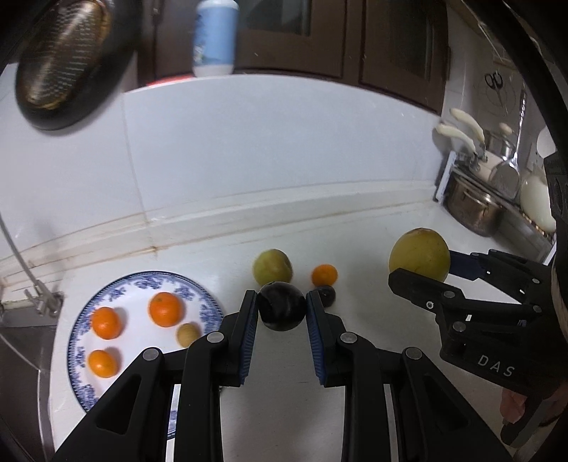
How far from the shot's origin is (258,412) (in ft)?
0.508

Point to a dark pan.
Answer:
(60,60)

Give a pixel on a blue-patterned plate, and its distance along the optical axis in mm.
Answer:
(159, 280), 254 mm

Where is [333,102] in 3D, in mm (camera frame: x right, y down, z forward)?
(83, -222, 291)

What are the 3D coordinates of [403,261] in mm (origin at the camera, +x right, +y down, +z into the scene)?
(85, 14, 136)

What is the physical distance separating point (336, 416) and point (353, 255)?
0.237 metres

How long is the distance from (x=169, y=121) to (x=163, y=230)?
0.166 meters

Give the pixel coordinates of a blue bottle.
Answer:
(212, 36)

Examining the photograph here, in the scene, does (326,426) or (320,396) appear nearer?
(326,426)

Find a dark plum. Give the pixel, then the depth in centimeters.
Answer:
(282,311), 10.8 centimeters

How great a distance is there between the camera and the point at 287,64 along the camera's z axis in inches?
11.13

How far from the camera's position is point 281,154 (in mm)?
321

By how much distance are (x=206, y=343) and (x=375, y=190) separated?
445mm

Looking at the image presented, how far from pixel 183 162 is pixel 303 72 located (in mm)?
259

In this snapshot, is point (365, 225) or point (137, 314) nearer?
point (137, 314)

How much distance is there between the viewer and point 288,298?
11.1cm

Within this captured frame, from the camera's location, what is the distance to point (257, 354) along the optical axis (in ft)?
0.667

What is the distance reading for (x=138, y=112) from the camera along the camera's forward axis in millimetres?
201

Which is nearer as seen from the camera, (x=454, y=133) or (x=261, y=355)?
(x=261, y=355)

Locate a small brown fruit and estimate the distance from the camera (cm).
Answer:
(187, 334), 19.2 cm

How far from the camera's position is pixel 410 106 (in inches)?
13.16

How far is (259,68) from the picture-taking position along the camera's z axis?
27.4cm

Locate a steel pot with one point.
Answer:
(472, 210)
